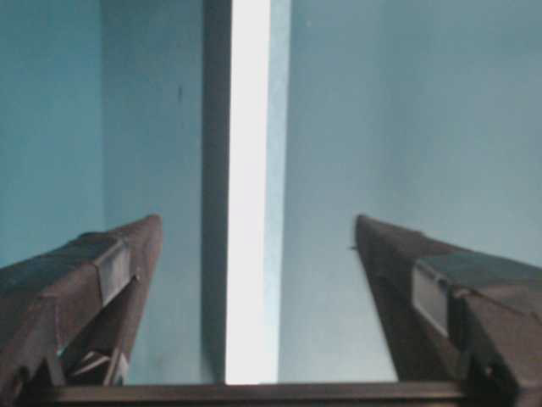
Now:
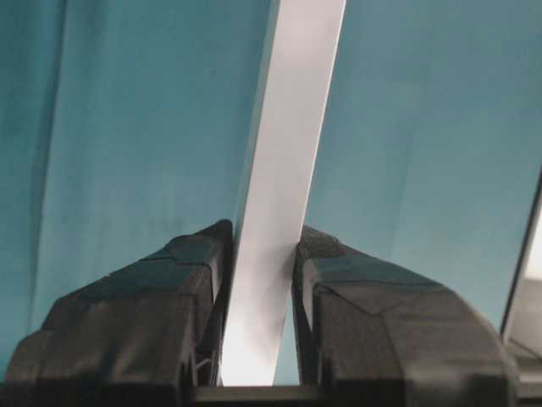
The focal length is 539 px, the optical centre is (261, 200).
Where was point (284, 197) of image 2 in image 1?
moved
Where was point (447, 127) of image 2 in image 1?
out of view
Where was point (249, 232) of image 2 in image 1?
moved
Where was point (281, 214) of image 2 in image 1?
moved
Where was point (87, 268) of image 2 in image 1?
out of view
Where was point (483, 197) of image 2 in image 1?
out of view
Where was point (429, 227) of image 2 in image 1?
out of view
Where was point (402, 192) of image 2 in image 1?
out of view
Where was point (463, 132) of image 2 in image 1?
out of view
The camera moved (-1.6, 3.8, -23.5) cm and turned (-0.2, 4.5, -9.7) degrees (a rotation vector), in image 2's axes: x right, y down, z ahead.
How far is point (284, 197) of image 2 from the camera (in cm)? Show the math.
In image 1: it moved, so can't triangulate
Depth by eye: about 12.9 cm
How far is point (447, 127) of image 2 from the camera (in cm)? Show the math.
In image 1: out of view, so can't triangulate
Depth by eye: about 50.0 cm
